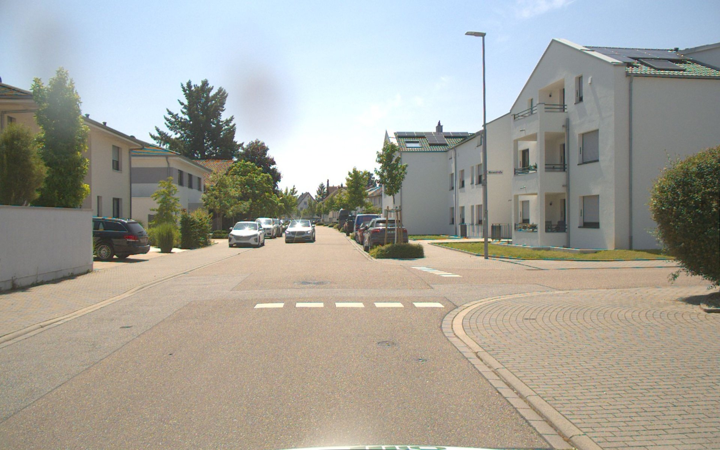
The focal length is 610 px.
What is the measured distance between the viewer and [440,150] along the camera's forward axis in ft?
180

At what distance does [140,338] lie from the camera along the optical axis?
307 inches

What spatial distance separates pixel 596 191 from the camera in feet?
90.6

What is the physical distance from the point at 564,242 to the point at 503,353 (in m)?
24.7

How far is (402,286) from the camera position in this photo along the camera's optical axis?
1335cm

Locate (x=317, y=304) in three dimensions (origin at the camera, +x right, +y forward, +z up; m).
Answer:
(-0.85, 10.54, -1.38)

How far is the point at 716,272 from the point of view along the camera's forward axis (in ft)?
35.2

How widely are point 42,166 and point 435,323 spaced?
12800 mm

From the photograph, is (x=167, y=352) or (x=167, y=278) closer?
(x=167, y=352)

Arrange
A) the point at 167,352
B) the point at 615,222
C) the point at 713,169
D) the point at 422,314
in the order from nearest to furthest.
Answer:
the point at 167,352
the point at 422,314
the point at 713,169
the point at 615,222

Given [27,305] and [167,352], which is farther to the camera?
[27,305]

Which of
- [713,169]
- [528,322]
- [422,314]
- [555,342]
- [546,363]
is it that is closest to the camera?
[546,363]

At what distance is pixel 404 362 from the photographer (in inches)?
262

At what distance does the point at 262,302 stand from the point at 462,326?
3954 millimetres

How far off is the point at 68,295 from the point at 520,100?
28874mm

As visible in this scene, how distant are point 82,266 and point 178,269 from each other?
2846 mm

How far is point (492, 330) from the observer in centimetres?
837

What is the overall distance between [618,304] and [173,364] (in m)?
7.54

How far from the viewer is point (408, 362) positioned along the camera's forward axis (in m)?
6.51

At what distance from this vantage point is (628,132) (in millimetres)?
26298

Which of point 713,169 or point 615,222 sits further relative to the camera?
point 615,222

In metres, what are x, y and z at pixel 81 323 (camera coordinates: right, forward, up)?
(-4.36, 9.29, -1.49)

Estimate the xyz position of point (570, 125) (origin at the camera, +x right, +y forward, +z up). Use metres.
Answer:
(10.11, 29.87, 4.50)
